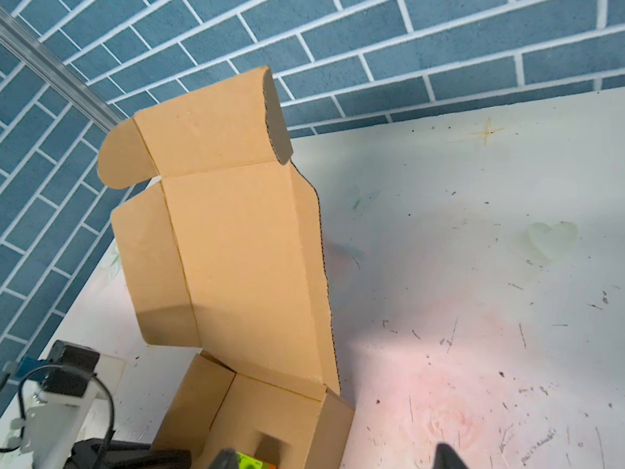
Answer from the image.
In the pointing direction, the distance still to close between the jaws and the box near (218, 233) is 193 mm.
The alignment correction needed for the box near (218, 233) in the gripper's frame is 81 mm left and 21 mm down.
